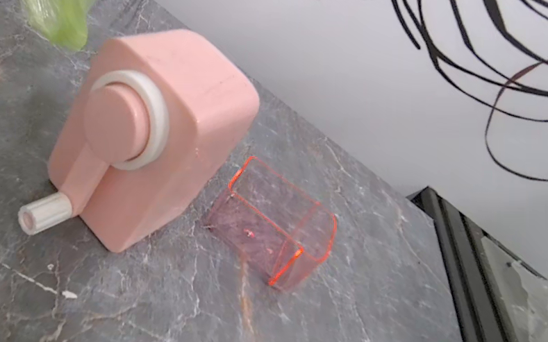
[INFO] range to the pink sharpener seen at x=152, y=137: 16.4 cm
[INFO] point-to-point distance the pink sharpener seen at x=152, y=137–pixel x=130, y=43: 3.6 cm
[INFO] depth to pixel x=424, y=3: 48.8 cm
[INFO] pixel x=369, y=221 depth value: 40.8 cm
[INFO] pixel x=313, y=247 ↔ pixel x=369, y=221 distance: 10.5 cm
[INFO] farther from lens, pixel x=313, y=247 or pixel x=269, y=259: pixel x=313, y=247
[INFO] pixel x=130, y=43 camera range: 16.9 cm
